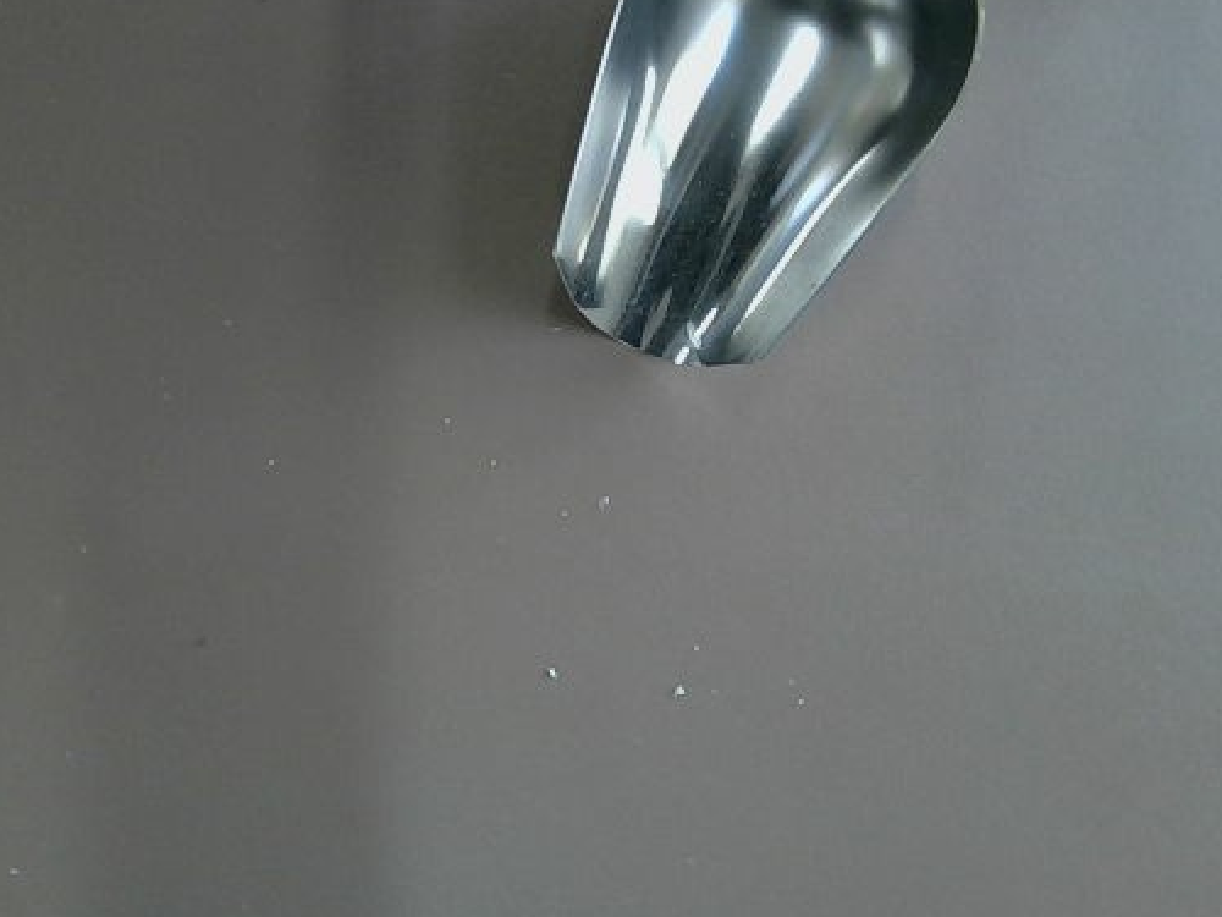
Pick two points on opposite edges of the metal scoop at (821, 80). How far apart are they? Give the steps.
Real span ≈ 9.6 cm
Endpoints: (613, 11), (945, 122)
Apparent span = sqrt((945 - 613)^2 + (122 - 11)^2) = 350 px
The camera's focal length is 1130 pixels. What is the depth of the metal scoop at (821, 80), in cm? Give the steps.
Distance from the camera = focal length * real span / apparent span = 1130 * 9.6 / 350 = 31.0 cm
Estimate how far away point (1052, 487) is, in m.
0.35
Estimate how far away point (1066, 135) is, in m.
0.35
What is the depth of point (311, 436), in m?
0.34
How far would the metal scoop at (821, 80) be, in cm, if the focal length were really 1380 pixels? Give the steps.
Distance from the camera = focal length * real span / apparent span = 1380 * 9.6 / 350 = 37.9 cm
